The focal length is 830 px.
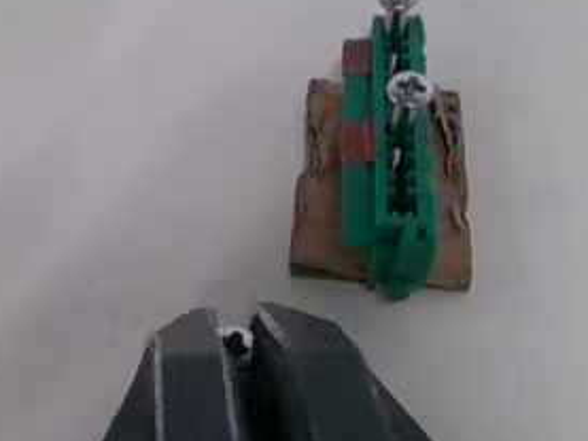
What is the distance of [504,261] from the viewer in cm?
13.6

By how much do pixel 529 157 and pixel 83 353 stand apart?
0.269ft

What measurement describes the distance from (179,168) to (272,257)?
2.4 cm

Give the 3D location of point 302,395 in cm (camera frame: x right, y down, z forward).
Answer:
(0.1, 1.6, 7.4)

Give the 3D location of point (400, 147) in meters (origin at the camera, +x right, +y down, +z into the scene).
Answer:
(0.015, -0.010, 0.127)

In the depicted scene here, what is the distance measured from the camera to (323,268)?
129 millimetres

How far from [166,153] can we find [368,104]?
0.115 feet

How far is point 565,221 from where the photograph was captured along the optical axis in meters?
0.142

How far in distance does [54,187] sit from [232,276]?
3.4 cm

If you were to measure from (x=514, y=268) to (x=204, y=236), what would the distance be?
49 mm

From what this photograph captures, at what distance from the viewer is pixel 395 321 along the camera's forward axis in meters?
0.128

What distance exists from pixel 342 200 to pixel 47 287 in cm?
4.8

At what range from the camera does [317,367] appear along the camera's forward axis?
0.259 ft

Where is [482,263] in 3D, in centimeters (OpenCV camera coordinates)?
(2.9, 0.7, 13.5)

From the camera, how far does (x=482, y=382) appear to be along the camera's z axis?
124 millimetres

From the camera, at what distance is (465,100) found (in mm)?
157

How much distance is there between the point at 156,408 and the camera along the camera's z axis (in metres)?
0.075

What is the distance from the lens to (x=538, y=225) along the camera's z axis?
0.141 m
